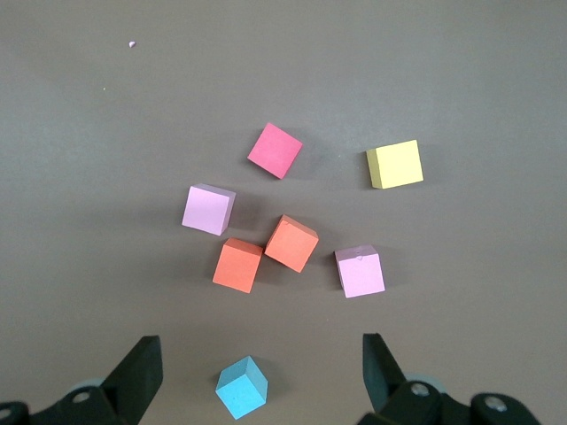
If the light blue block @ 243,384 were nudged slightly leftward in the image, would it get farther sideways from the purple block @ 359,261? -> yes
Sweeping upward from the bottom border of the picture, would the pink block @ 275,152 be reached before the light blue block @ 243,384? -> no
